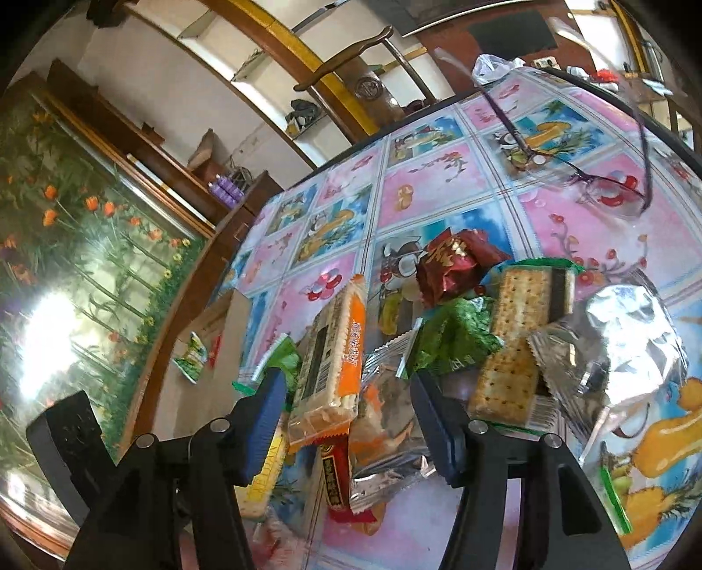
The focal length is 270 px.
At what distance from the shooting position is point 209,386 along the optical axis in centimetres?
33.2

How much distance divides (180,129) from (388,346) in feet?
6.754

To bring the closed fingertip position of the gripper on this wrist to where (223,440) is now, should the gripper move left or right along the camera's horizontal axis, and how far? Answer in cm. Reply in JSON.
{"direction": "left", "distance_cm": 3.8}

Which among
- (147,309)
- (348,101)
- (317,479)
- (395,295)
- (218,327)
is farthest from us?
(348,101)

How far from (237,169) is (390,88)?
42.97 inches

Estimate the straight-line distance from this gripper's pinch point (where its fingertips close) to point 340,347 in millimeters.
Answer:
34

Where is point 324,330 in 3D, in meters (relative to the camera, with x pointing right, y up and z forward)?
(-0.016, -0.020, 0.191)

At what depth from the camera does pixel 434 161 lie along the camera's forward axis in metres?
0.293

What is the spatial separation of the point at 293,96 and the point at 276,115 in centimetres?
15.3

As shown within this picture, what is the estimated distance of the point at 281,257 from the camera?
1.369 feet

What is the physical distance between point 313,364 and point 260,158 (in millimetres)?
1769

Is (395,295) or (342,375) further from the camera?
(395,295)

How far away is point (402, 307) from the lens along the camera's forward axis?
20.3 centimetres

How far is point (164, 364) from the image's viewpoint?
0.936 m

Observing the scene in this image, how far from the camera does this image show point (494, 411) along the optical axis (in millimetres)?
105

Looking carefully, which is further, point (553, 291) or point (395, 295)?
point (395, 295)

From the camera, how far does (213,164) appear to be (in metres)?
1.457

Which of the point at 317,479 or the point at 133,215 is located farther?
the point at 133,215

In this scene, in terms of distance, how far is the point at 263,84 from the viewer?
108.1 centimetres

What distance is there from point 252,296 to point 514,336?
37.4 cm

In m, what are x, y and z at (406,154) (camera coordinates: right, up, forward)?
(0.089, 0.219, 0.349)

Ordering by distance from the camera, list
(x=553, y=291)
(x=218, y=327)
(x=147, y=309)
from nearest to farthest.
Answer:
(x=553, y=291), (x=218, y=327), (x=147, y=309)

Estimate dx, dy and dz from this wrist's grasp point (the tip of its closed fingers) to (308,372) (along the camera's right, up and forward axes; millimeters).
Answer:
(-27, -10, 47)

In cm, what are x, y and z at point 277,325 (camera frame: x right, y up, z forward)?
(-8.0, -2.7, 30.6)

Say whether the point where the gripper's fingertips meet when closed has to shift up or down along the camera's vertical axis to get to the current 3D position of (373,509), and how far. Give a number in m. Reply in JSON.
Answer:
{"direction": "down", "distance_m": 0.087}

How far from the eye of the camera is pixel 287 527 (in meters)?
0.145

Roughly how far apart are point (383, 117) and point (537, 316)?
1043mm
